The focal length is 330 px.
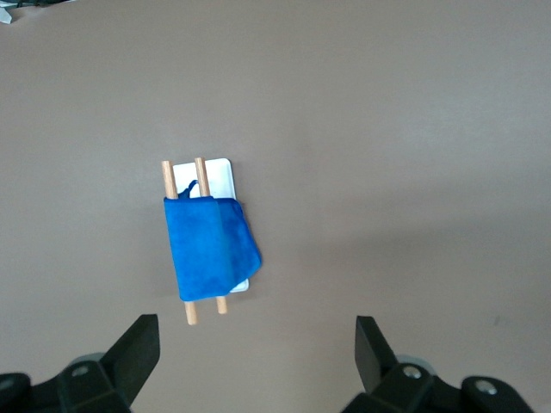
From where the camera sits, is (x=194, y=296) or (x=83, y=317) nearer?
(x=194, y=296)

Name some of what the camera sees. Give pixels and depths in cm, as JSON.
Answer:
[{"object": "towel", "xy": [211, 246], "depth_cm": 49.3}, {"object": "rods", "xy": [191, 312], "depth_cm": 51.2}]

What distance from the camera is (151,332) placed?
0.144 meters

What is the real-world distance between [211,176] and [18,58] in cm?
40.1

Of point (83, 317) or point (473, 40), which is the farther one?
point (83, 317)

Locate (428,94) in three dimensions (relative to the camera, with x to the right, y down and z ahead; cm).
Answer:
(26.5, -20.5, 58.4)

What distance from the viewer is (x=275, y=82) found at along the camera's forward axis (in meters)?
0.586

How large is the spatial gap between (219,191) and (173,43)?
0.893 ft

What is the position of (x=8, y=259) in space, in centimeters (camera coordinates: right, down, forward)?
(-50.6, 9.2, 62.0)

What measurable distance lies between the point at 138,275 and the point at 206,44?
1.433 feet

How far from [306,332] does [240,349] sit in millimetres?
128

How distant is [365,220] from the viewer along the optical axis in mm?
606

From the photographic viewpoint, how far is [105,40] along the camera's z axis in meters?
0.583

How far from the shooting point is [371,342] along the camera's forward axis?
0.410ft

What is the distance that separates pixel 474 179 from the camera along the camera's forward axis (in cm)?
59.7

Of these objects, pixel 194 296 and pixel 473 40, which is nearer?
pixel 194 296

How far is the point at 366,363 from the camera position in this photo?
0.438ft

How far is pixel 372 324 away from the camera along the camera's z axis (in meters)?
0.139
